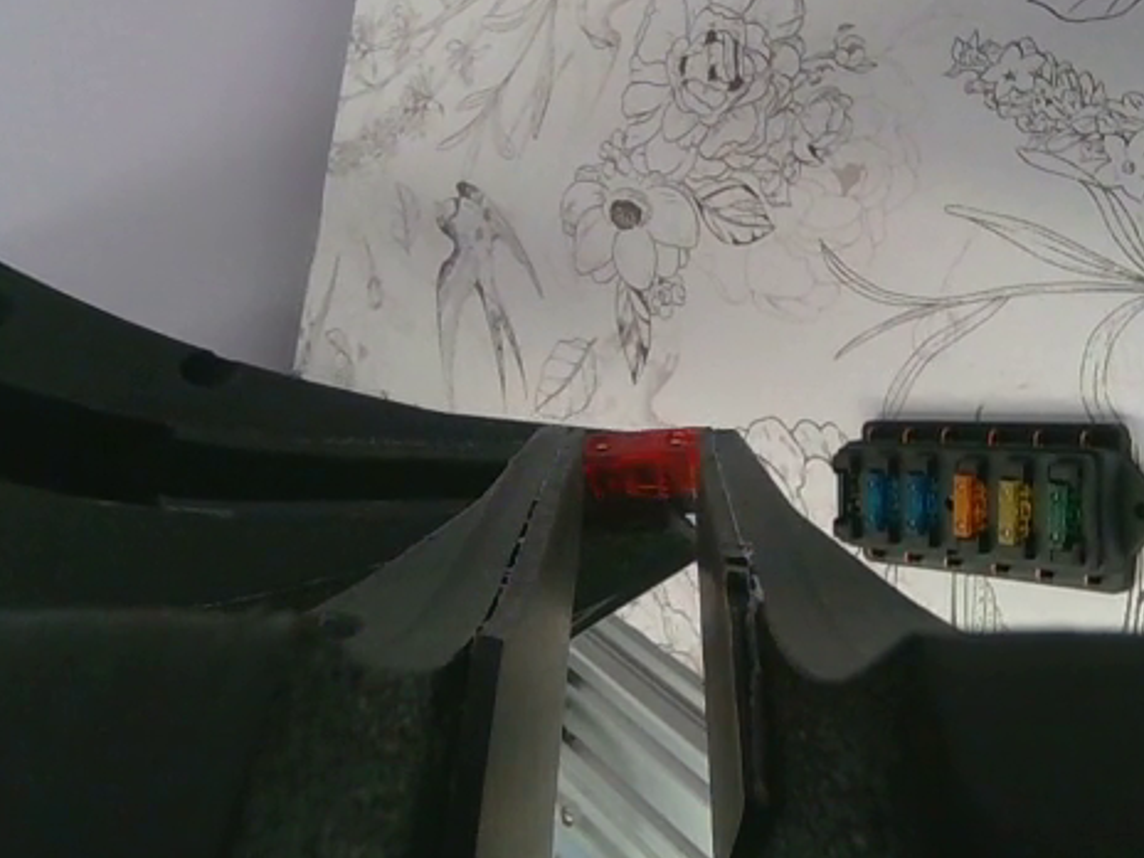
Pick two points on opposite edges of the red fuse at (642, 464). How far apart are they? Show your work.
Actual size ≈ 1.0 cm
Opposite edges: (642, 432), (642, 496)
Size in pixels = 496 − 432 = 64 px
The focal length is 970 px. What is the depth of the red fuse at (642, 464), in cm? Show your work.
Depth = focal length × actual size / size in pixels = 970 × 1.0 / 64 = 15.2 cm
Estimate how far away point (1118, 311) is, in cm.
30.8
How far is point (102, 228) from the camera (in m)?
0.660
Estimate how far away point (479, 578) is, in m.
0.087
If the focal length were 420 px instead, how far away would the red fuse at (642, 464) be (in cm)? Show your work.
Depth = focal length × actual size / size in pixels = 420 × 1.0 / 64 = 6.6 cm
